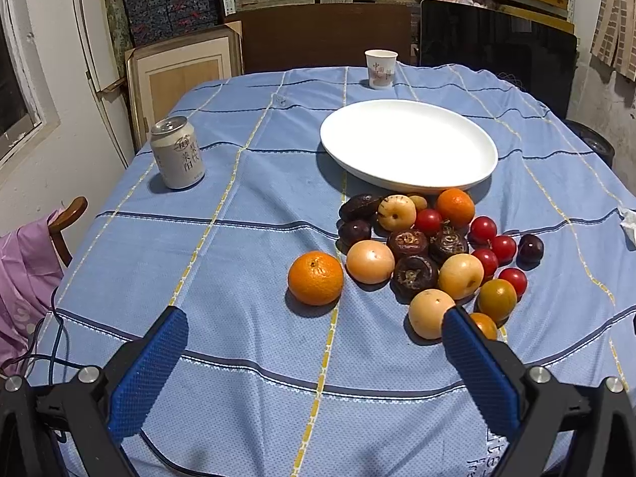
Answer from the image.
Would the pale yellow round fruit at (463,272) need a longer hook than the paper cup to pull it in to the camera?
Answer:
no
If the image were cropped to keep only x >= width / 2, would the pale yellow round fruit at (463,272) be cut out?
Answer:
no
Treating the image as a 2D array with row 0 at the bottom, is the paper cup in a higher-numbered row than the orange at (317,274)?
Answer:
yes
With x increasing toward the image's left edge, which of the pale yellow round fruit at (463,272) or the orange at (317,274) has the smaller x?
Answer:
the pale yellow round fruit
